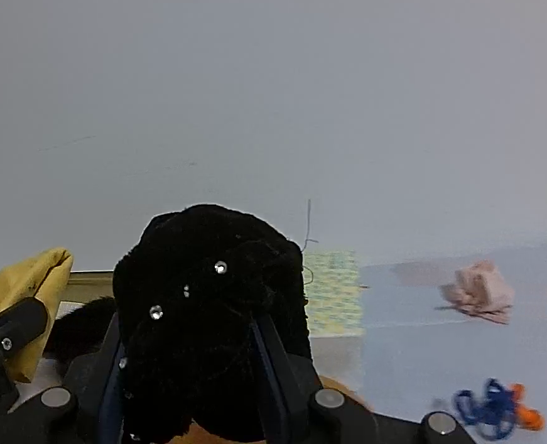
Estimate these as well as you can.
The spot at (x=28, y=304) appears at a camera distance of 0.147 m.
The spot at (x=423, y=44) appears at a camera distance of 0.338 m.
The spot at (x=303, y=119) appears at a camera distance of 0.378 m.
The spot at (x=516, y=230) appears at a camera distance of 0.393 m.
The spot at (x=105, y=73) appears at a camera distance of 0.375 m.
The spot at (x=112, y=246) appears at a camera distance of 0.451 m.
